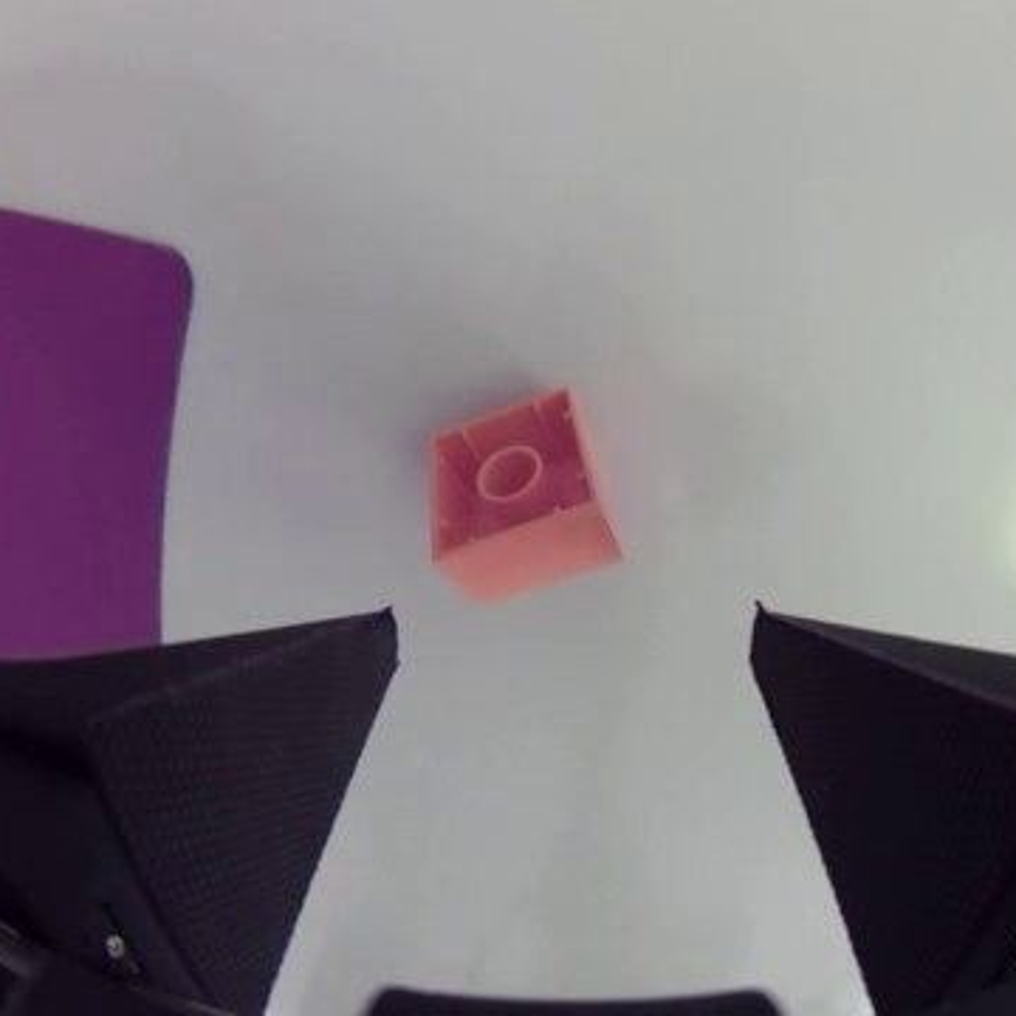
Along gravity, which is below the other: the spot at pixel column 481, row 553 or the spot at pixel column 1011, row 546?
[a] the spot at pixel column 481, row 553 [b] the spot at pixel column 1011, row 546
[b]
